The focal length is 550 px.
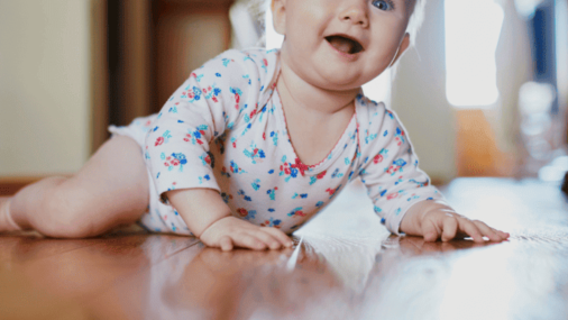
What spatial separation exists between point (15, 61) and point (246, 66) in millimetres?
1293

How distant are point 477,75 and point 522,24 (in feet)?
2.71

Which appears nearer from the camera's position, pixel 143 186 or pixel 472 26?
pixel 143 186

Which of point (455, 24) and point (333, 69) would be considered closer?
point (333, 69)

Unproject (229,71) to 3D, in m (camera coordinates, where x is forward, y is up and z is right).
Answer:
(0.77, 0.12, -0.08)

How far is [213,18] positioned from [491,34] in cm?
406

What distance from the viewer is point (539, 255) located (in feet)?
1.86

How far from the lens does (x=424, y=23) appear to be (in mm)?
4018

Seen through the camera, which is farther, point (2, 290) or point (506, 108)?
point (506, 108)

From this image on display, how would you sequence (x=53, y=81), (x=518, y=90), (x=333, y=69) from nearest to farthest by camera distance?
(x=333, y=69)
(x=53, y=81)
(x=518, y=90)

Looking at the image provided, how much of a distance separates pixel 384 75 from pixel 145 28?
2.41 metres

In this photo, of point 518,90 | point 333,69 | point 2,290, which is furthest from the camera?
point 518,90

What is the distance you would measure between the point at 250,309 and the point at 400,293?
11 cm

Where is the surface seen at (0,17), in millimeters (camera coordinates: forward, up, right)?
(1746, 458, -911)

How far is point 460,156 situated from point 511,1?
1543mm

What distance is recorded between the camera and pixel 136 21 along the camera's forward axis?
2.26 m

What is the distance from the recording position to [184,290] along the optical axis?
40 centimetres

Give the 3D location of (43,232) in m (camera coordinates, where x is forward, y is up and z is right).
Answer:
(0.80, -0.11, -0.35)

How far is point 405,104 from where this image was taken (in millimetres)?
4052

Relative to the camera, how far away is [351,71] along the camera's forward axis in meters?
0.71

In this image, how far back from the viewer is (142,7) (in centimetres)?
227

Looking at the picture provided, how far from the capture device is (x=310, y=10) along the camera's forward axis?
71cm

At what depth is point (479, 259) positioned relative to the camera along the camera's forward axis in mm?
540
